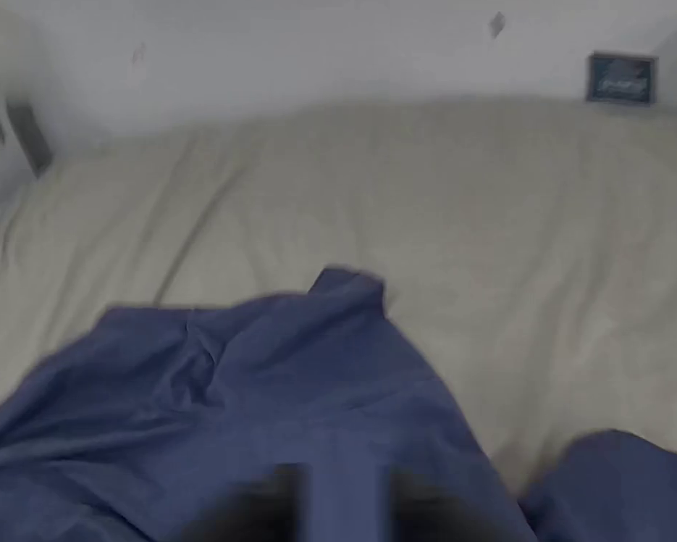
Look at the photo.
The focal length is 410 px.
The surface at (507, 93) sits 88.8 centimetres from the camera.
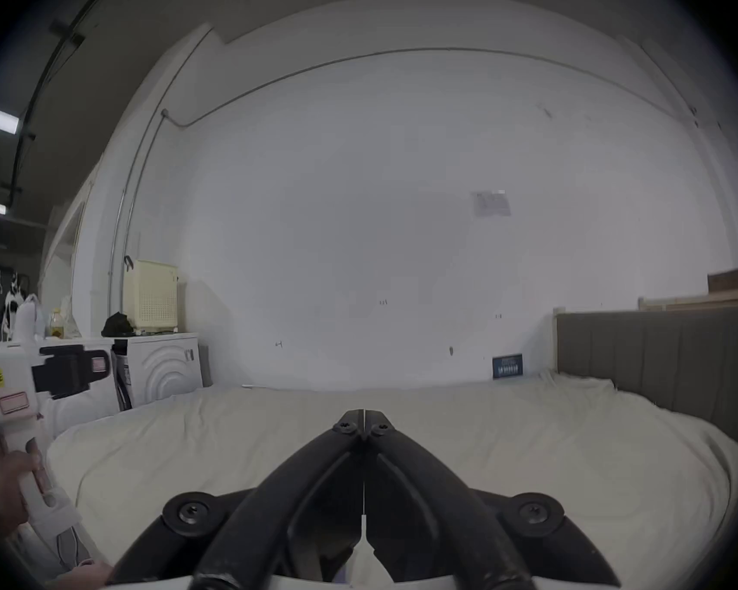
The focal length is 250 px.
The surface at (351, 320) sits 133.2 centimetres from the camera.
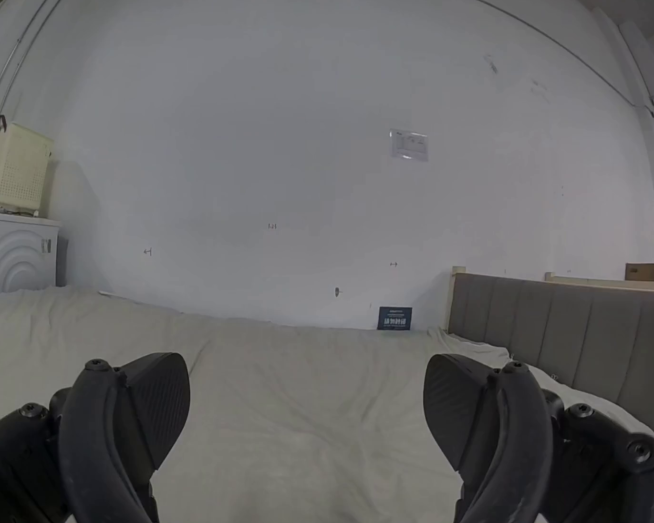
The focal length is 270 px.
The surface at (85, 213) sits 113.8 centimetres from the camera.
